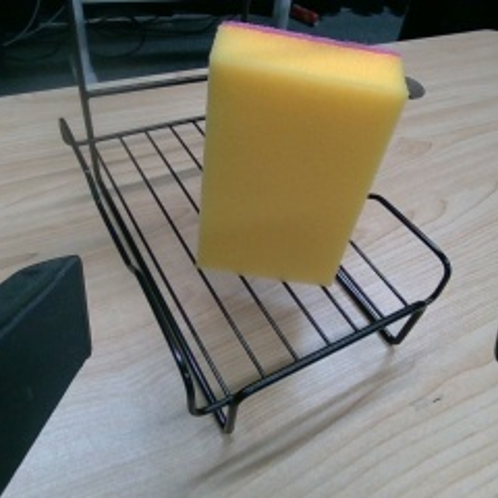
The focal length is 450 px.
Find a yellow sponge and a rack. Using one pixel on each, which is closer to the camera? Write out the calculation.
Yellow sponge: at (306, 92), depth ≈ 15.4 cm
Rack: at (247, 326), depth ≈ 24.9 cm
Depths: 15.4 < 24.9
Closer to the camera: yellow sponge
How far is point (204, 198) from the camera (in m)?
0.191
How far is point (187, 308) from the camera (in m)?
0.252
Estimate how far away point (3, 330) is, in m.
0.066
